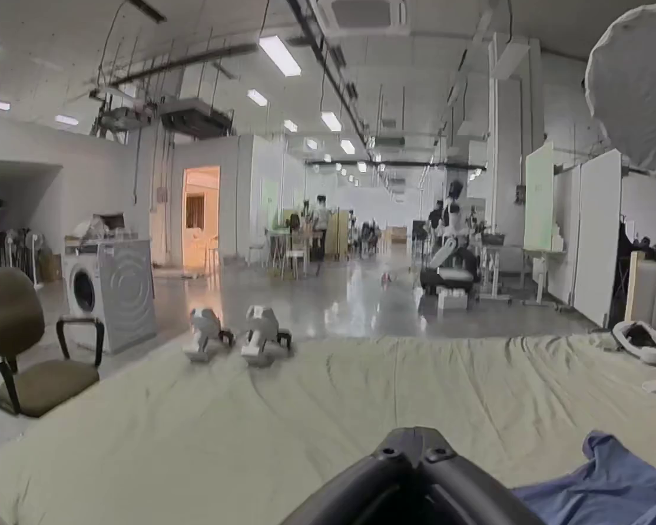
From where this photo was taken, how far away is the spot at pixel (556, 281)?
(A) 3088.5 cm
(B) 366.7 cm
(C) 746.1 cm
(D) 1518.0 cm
(B) 366.7 cm
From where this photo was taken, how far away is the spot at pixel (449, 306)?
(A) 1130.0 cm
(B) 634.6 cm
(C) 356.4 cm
(C) 356.4 cm
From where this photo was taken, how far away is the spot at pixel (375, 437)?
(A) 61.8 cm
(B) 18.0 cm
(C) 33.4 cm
(A) 61.8 cm
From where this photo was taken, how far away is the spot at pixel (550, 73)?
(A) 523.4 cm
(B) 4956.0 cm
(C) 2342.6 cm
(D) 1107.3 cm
(A) 523.4 cm
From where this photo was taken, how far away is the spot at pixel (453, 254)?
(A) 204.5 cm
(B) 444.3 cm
(B) 444.3 cm
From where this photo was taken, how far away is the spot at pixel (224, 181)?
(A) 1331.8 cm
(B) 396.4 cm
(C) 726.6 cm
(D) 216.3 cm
(C) 726.6 cm
